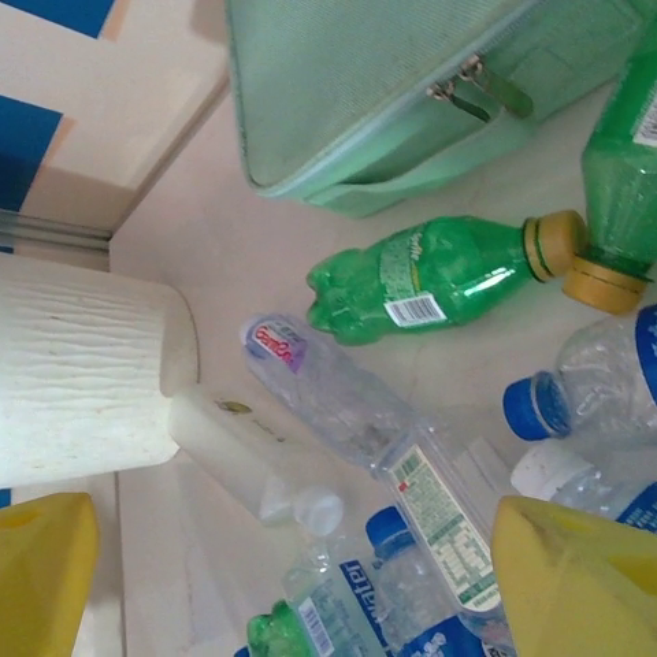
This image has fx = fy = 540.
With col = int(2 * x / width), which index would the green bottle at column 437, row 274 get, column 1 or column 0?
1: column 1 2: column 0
1
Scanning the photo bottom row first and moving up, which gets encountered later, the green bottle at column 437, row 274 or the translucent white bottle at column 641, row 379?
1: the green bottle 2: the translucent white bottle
1
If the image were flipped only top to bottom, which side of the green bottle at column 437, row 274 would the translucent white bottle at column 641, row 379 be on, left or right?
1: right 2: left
1
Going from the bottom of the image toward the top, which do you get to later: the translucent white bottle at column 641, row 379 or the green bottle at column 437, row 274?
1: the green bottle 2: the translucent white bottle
1
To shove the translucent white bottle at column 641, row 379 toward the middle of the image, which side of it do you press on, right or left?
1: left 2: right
2
